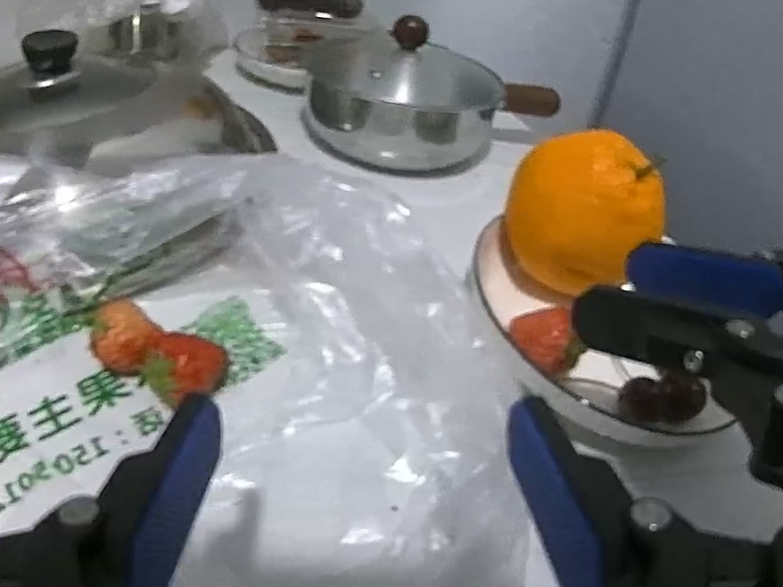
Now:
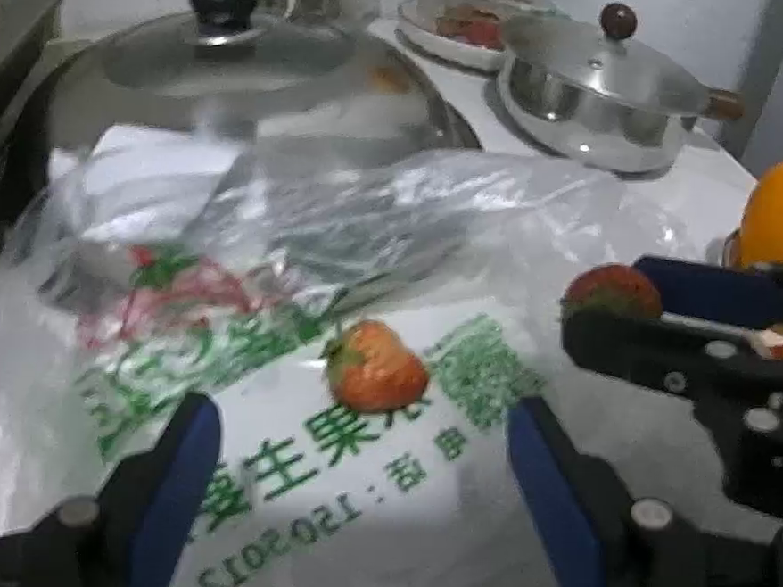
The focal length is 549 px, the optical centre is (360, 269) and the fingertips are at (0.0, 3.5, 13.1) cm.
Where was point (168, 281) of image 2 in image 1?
out of view
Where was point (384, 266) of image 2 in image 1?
[136, 254]
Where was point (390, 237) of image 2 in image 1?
[135, 230]
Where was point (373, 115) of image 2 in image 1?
[176, 136]
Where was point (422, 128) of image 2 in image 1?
[214, 144]
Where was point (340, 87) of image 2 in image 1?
[156, 115]
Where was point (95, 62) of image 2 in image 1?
out of view
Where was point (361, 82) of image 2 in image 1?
[176, 109]
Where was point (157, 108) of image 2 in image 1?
out of view
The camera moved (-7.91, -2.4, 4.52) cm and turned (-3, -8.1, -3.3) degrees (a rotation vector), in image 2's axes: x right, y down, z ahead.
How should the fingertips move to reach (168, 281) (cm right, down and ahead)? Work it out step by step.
Match in image 1: out of view, so can't triangulate
Depth ≈ 18.8 cm
Right of the camera ≈ -6.9 cm
Down from the camera ≈ 0.4 cm
From the fingertips = (right, down, depth) - fingertips = (-6.9, 0.4, 18.8) - (0.0, 3.5, 13.1) = (-6.9, -3.1, 5.7) cm
Between the fingers? no
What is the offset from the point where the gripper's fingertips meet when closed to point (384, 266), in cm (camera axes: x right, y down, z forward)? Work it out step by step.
Match in image 1: (136, 254)
Lens distortion: too large to triangulate
Depth ≈ 20.9 cm
Right of the camera = (x - centre x) · depth / focal length = (384 - 360) · 20.9 / 549 = 0.9 cm
Down from the camera = (y - centre y) · depth / focal length = (266 - 269) · 20.9 / 549 = -0.1 cm
From the fingertips = (right, down, depth) - fingertips = (0.9, -0.1, 20.9) - (0.0, 3.5, 13.1) = (0.9, -3.6, 7.8) cm
Between the fingers? no
